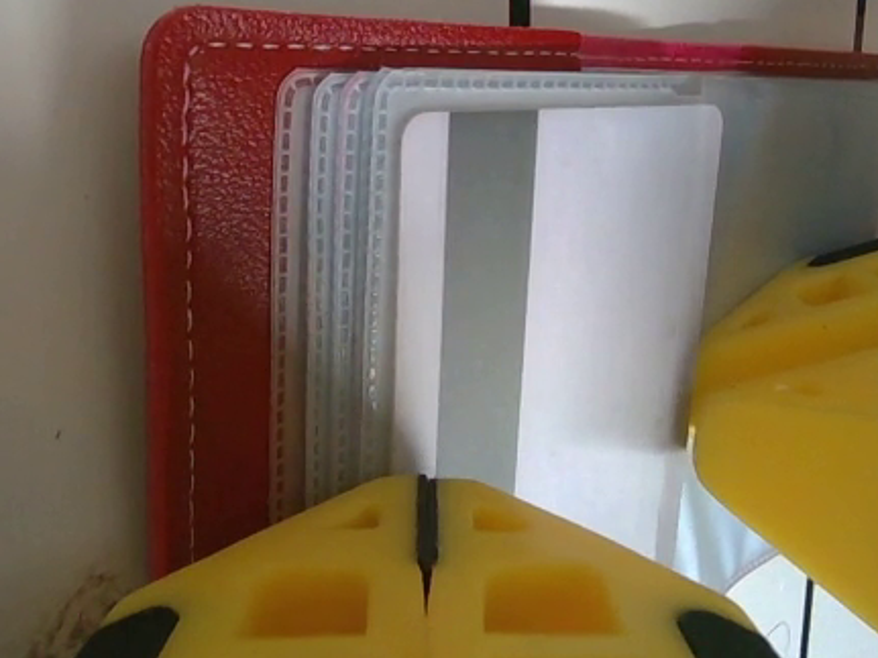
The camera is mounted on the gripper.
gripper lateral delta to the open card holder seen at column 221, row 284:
0.021 m left
